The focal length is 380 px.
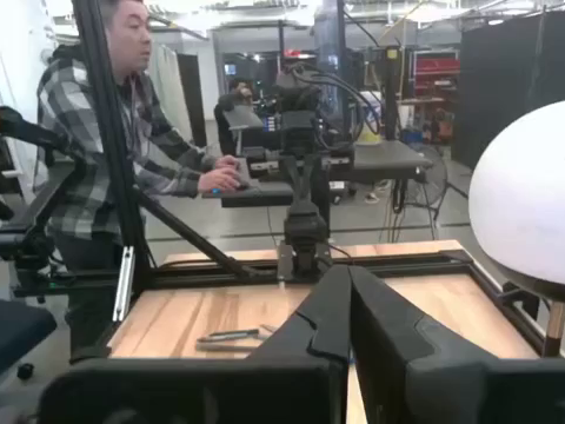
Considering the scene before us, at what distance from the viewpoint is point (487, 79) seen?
370.3 cm

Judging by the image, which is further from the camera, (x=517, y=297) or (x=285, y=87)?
(x=517, y=297)

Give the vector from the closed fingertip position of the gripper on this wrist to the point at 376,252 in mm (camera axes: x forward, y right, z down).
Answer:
(840, 217, 83)

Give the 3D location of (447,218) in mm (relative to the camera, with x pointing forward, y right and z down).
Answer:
(3363, 1498, 59)

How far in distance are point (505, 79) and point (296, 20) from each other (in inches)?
90.35

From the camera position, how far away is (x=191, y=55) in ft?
15.25

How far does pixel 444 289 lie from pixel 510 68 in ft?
11.61

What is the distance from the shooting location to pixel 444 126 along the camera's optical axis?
434.0cm

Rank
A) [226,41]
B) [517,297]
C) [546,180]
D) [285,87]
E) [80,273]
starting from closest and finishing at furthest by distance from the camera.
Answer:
[546,180]
[285,87]
[517,297]
[80,273]
[226,41]

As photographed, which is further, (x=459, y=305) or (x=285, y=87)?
(x=459, y=305)

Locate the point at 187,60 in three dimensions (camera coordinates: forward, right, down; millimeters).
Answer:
(4668, -1122, -1807)

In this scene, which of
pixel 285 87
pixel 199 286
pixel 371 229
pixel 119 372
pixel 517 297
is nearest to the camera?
pixel 119 372

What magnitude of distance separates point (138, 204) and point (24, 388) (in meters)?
1.45

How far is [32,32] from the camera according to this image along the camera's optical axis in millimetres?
3839

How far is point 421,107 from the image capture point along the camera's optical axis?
437.9cm

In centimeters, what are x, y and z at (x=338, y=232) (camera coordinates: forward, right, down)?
(316.8, 46.9, 17.2)

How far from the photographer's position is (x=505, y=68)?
3469 mm

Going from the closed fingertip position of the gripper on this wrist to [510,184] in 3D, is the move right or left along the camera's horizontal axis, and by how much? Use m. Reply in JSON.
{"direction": "right", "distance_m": 0.198}

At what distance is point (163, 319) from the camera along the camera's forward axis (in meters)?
0.75

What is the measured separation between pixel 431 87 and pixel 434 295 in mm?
4132

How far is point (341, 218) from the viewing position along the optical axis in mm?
3465

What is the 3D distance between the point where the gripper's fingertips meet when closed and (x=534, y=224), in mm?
301

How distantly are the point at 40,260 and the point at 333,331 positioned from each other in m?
1.00

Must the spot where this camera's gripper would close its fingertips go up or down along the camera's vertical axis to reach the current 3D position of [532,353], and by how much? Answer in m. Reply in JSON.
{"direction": "down", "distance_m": 0.205}

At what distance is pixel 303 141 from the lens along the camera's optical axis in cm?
62.9

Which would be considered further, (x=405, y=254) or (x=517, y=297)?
(x=405, y=254)

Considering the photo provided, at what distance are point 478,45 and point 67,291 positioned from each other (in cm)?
423.8
